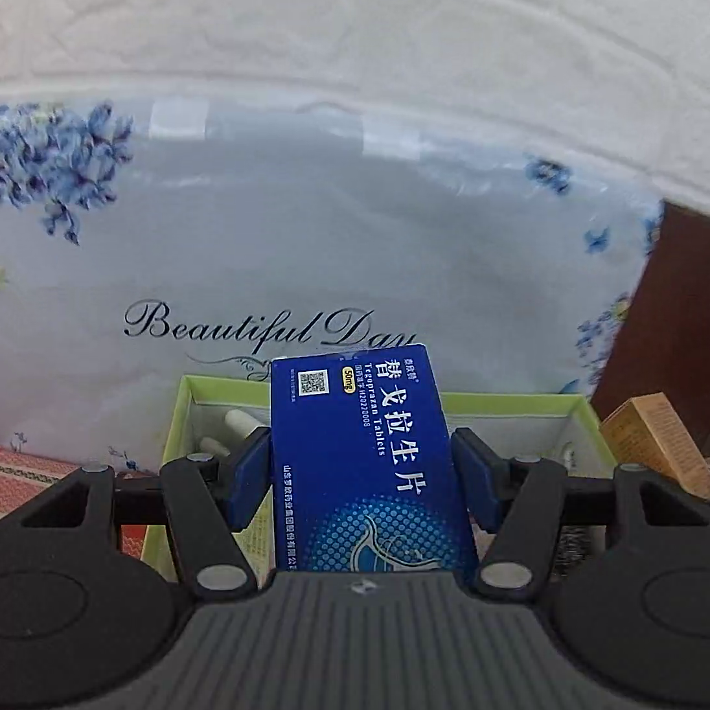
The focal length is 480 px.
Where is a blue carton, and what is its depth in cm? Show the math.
Pixel: (367, 493)
Endpoints: (272, 465), (450, 458)
Span in pixels = √((450 - 272)² + (465 - 458)²) = 178 px
True span ≈ 5.0 cm
Depth = focal length × true span / span in pixels = 480 × 5.0 / 178 = 13.5 cm
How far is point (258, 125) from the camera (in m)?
0.217
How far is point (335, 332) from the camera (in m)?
0.279
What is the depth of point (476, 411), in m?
0.316
